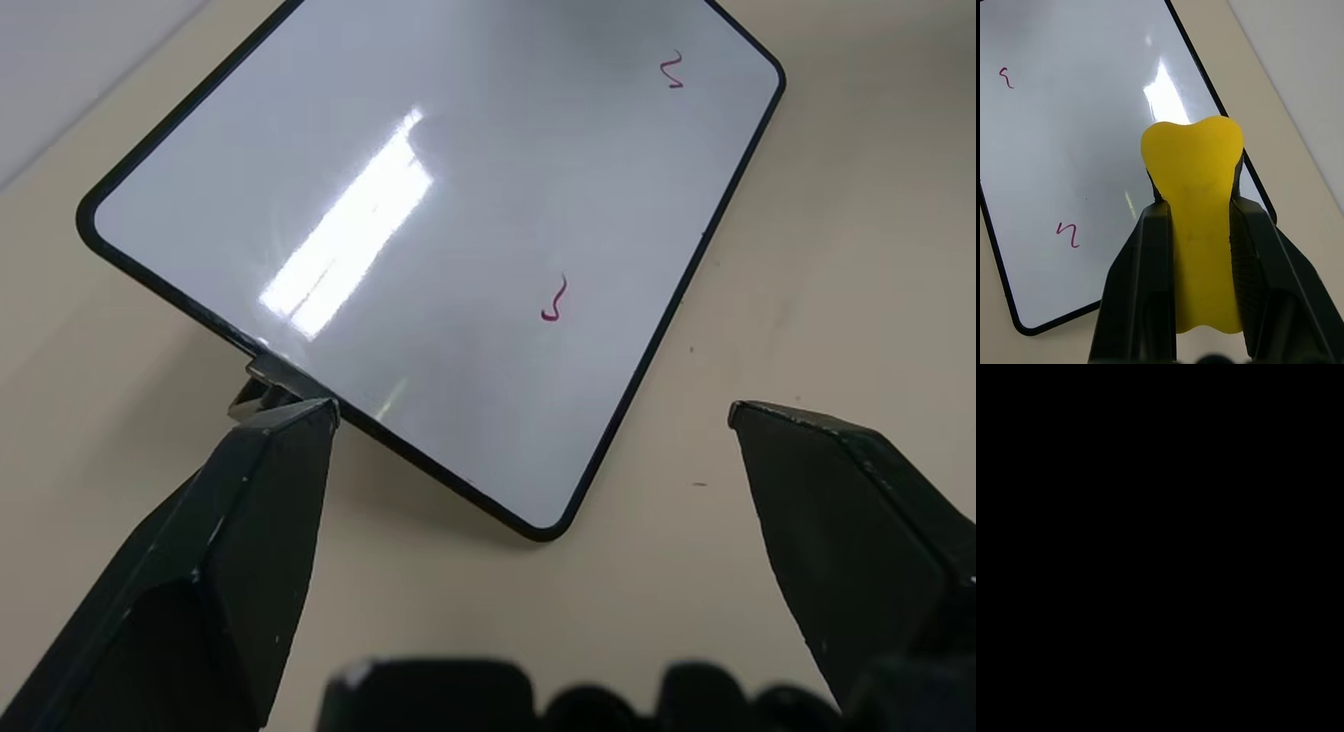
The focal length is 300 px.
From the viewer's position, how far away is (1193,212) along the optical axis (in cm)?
8.9

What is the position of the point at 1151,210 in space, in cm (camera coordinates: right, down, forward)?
(-0.3, 0.8, 8.4)

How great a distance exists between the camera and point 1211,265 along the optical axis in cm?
8.4

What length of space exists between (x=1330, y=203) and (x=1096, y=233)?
0.210 meters

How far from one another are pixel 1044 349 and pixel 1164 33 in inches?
10.34

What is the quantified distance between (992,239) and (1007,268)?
0.025 meters

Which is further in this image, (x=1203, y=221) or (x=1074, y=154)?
(x=1074, y=154)

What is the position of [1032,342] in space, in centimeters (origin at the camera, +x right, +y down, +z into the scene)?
(-9.5, 11.8, 21.9)

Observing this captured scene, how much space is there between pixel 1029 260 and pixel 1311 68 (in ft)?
0.973

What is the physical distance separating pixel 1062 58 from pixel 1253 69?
0.172m

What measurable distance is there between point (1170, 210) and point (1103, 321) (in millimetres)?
37

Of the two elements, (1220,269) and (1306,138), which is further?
(1306,138)

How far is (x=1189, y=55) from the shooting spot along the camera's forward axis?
24.3cm

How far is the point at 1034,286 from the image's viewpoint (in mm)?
221

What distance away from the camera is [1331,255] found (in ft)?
0.867

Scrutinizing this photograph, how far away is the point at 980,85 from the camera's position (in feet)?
0.806

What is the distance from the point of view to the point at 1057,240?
0.737 feet

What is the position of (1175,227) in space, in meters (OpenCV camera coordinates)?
(0.004, 0.013, 0.087)

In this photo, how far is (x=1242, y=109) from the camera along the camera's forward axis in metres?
0.275

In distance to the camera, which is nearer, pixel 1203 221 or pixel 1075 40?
pixel 1203 221

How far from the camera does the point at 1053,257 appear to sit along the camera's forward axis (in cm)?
22.3
